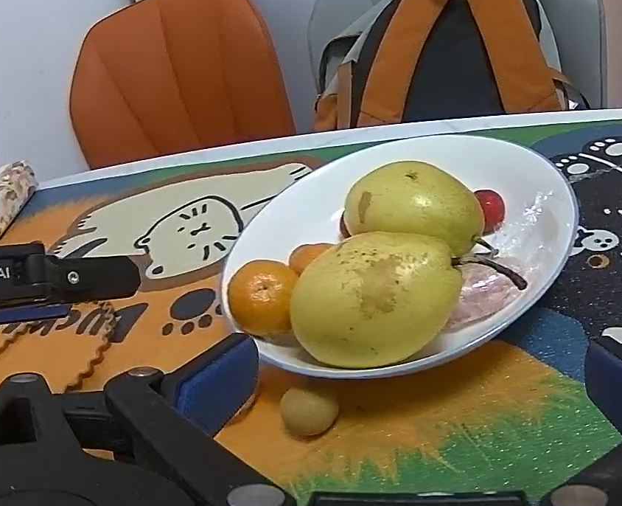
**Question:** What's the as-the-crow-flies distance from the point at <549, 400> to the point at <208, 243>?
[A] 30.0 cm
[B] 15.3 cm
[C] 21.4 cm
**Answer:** A

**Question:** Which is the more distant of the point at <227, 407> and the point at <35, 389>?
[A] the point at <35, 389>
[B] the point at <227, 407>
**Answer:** B

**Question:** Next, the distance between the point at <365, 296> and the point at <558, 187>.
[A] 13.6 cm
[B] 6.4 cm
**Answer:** A

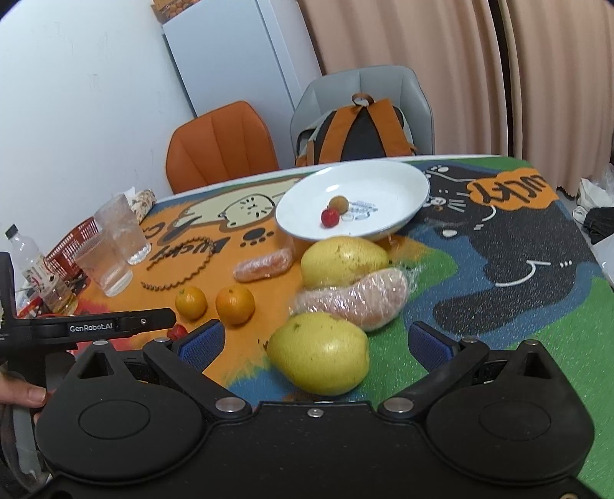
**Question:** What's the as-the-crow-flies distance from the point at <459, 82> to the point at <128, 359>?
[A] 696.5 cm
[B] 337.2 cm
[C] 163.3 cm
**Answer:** C

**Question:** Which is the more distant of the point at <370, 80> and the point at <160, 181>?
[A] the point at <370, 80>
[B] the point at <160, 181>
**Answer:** B

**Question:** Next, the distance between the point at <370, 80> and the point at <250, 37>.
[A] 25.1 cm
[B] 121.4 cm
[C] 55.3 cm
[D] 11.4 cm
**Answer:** C

